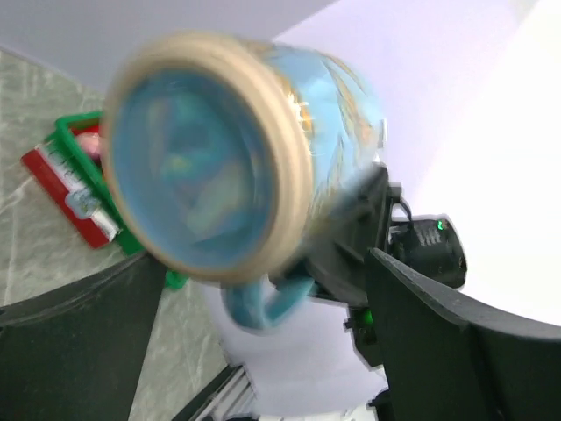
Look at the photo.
1. Determine whether the surface at <211, 142> or the surface at <518, 141> is closer to the camera.
(1) the surface at <211, 142> (2) the surface at <518, 141>
1
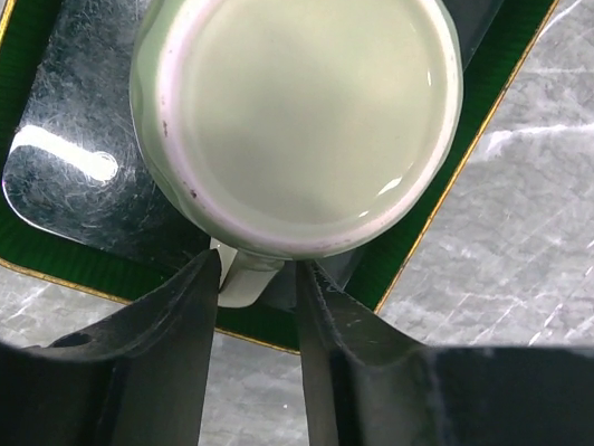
2. Determine whether the surface at <448, 235> or the surface at <115, 335> is closer to the camera.
(1) the surface at <448, 235> (2) the surface at <115, 335>
2
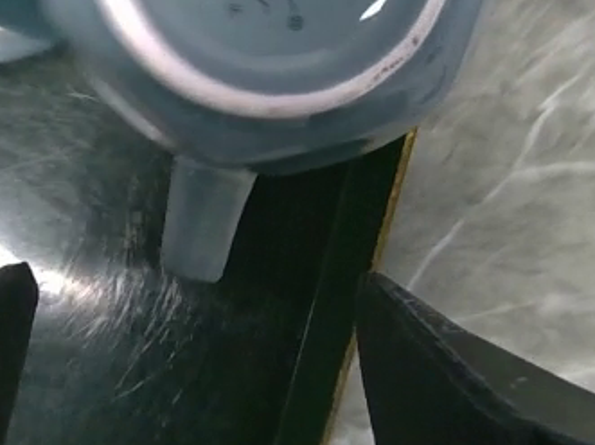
3. Determine whether the surface at <263, 336> or the surface at <234, 174> is closer to the camera.
(1) the surface at <263, 336> (2) the surface at <234, 174>
2
